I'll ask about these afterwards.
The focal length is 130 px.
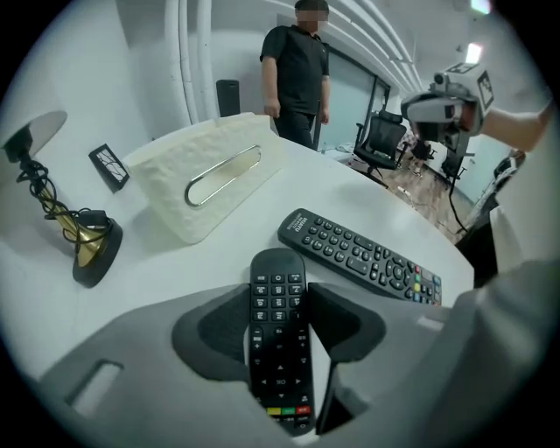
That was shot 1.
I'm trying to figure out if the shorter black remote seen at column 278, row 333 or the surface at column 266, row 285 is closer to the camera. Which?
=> That would be the shorter black remote seen at column 278, row 333.
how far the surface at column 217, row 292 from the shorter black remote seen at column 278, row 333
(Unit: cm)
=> Just about 5.1cm.
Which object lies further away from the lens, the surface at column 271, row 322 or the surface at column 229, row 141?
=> It would be the surface at column 229, row 141.
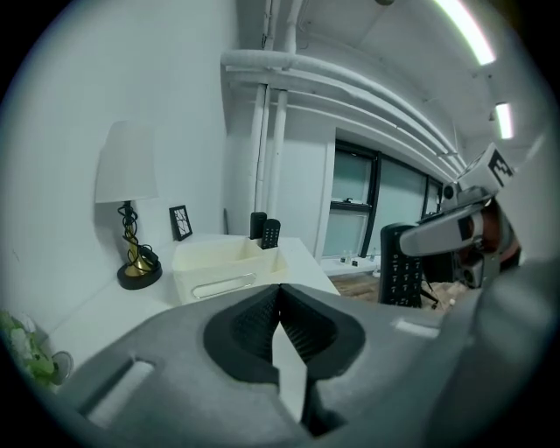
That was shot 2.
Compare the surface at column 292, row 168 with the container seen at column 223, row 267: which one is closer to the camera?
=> the container seen at column 223, row 267
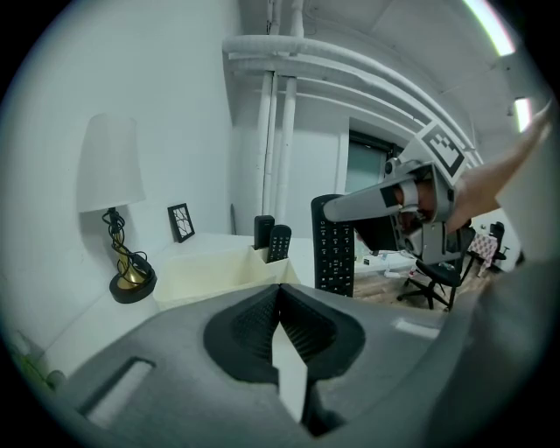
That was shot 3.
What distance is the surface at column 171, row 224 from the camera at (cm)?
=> It's 46.0cm away.
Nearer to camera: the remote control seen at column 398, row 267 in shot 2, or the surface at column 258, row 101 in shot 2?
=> Going with the remote control seen at column 398, row 267 in shot 2.
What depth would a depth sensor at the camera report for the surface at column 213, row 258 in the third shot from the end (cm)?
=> Roughly 13.2cm from the viewpoint.
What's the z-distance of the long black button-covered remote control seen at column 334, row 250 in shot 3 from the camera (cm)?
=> The depth is 14.5cm.
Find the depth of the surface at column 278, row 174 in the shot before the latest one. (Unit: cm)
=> Depth: 109.6cm.
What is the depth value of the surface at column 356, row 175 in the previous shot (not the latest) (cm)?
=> The camera is 172.9cm from the surface at column 356, row 175 in the previous shot (not the latest).
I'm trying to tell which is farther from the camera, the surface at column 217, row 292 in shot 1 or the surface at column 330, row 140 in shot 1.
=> The surface at column 330, row 140 in shot 1 is further away.
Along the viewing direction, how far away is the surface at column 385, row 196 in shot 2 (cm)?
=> Roughly 182.0cm.
